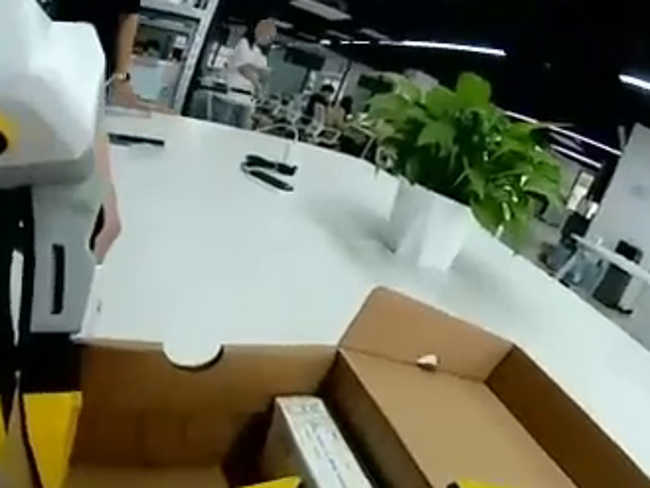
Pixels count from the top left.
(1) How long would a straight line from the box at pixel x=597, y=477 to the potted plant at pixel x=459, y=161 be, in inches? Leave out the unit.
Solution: 19.6
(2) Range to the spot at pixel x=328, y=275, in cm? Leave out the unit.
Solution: 53.7
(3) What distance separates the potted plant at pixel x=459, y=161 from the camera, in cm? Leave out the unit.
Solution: 60.6
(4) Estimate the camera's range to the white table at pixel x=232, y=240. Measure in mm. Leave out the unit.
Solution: 543
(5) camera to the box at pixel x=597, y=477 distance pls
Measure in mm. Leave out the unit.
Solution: 194
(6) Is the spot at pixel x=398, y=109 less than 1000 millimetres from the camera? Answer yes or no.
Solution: yes
